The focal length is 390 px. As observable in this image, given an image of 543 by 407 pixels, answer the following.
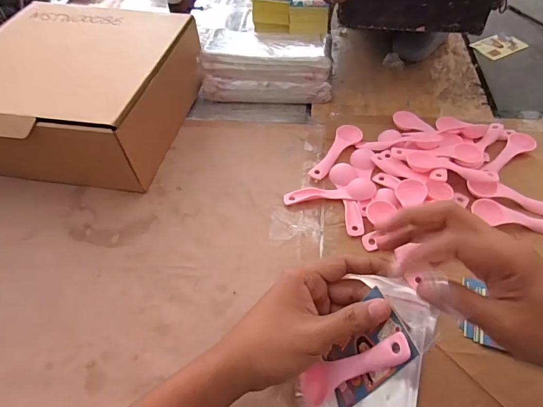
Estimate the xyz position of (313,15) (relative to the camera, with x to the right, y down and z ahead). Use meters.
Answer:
(0.066, -0.292, 0.605)

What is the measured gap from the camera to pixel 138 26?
61.4 centimetres

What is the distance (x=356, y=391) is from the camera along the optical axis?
303 mm

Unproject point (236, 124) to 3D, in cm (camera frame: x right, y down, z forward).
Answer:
(-5.1, -11.6, 58.4)

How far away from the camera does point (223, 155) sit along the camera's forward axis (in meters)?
0.54

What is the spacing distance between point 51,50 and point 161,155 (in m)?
0.21

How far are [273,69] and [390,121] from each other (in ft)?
0.62

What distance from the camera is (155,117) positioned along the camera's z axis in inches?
19.82

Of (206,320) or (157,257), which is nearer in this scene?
(206,320)

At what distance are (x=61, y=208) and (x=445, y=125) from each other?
0.52m

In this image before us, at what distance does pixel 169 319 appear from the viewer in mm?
401

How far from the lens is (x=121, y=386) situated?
0.36 meters

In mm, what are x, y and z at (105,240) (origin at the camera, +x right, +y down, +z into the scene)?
(-189, 42, 466)

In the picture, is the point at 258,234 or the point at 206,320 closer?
the point at 206,320

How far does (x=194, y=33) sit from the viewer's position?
0.59m

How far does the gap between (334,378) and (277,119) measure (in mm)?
393

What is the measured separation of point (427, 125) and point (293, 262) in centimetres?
28.8

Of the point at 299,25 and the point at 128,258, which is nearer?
the point at 128,258

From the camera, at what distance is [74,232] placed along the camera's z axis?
47.4 cm

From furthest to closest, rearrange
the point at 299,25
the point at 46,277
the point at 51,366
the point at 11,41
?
1. the point at 299,25
2. the point at 11,41
3. the point at 46,277
4. the point at 51,366

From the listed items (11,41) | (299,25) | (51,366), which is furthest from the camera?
(299,25)

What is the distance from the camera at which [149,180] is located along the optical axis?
1.687ft

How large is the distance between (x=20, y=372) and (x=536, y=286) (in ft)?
1.44
